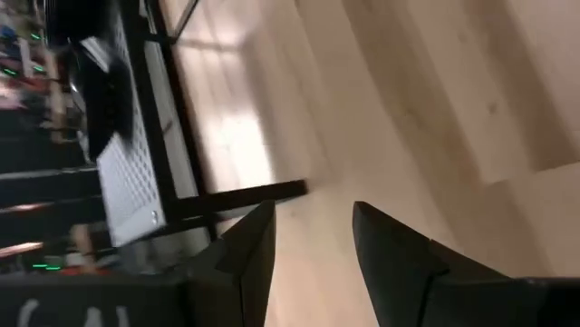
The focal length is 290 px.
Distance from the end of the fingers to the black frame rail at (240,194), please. Close to 5.6 in.
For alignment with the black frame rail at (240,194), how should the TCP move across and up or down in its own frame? You'd move 2.1 in left and 1.9 in down.
